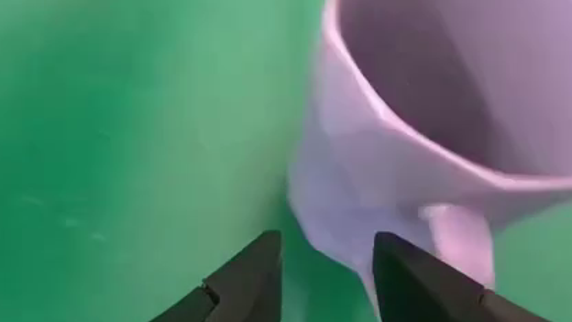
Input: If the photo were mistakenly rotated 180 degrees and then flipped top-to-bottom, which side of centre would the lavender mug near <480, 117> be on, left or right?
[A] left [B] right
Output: [A]
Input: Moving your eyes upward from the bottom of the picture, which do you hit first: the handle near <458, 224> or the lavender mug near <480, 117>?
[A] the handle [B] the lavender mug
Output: [A]
